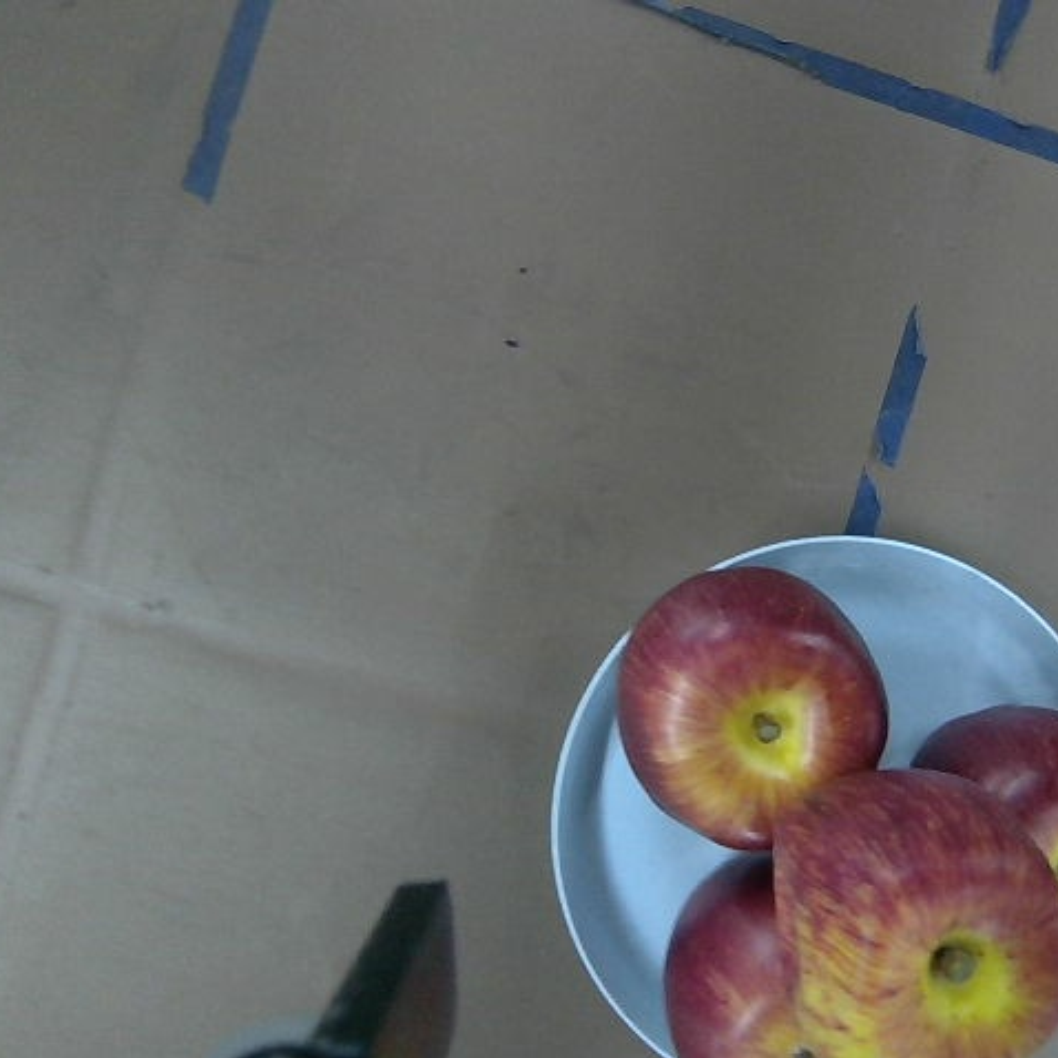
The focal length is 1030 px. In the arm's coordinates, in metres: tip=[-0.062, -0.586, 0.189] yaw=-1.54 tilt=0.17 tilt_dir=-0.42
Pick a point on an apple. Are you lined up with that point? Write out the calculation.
Apple: pixel (751, 698)
Going straight down, the gripper lands at: (704, 775)
Offset right in the picture ≈ 0.013 m
Offset up in the picture ≈ 0.020 m
Picture right, in the arm's axes = (cos(yaw), sin(yaw)) = (cos(-1.54), sin(-1.54)) = (0.031, -1.000)
Picture up, in the arm's axes = (-sin(yaw), cos(yaw)) = (1.000, 0.031)
Move = offset right × picture right + offset up × picture up = 0.013 × (0.031, -1.000) + 0.020 × (1.000, 0.031) = (0.020, -0.012) m
Goal = tip + move = (-0.062, -0.586) + (0.020, -0.012) = (-0.042, -0.598) m
Distance to move = √(0.020² + (-0.012)²) = 0.023 m
Lined up (within 0.02 m)? 0.023 ≥ 0.02, so no
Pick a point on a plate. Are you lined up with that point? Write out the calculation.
Plate: pixel (957, 642)
Going straight down, the gripper lands at: (704, 775)
Offset right in the picture ≈ 0.088 m
Offset up in the picture ≈ 0.029 m
Picture right, in the arm's axes = (cos(yaw), sin(yaw)) = (cos(-1.54), sin(-1.54)) = (0.031, -1.000)
Picture up, in the arm's axes = (-sin(yaw), cos(yaw)) = (1.000, 0.031)
Move = offset right × picture right + offset up × picture up = 0.088 × (0.031, -1.000) + 0.029 × (1.000, 0.031) = (0.032, -0.087) m
Goal = tip + move = (-0.062, -0.586) + (0.032, -0.087) = (-0.030, -0.673) m
Distance to move = √(0.032² + (-0.087)²) = 0.093 m
Lined up (within 0.02 m)? 0.093 ≥ 0.02, so no
